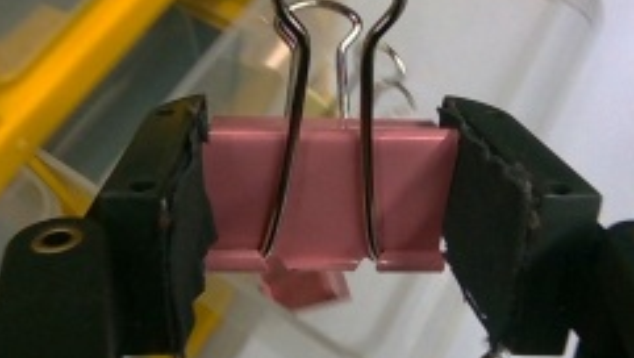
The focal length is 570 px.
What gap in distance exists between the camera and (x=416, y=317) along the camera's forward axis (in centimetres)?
31.2

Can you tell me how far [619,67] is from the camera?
37.9 centimetres

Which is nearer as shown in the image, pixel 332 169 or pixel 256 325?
pixel 332 169

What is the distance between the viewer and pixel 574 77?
0.375 meters

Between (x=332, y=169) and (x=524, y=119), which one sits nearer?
(x=332, y=169)

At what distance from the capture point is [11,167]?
11.7 cm

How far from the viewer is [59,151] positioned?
0.132 meters

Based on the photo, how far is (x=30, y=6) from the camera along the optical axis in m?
0.110

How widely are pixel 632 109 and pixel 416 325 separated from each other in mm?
195

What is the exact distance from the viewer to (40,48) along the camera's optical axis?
116 millimetres

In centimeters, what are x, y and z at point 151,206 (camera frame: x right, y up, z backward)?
(-2.1, -0.3, -7.0)

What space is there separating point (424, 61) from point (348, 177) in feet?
1.004

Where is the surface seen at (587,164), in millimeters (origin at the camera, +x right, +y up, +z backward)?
(159, 9, -350)

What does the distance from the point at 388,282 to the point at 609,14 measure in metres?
0.247

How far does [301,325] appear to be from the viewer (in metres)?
0.308

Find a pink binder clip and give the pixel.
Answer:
[324, 190]

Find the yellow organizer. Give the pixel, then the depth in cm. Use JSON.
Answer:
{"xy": [17, 111], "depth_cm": 11.4}

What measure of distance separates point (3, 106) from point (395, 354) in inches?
9.50
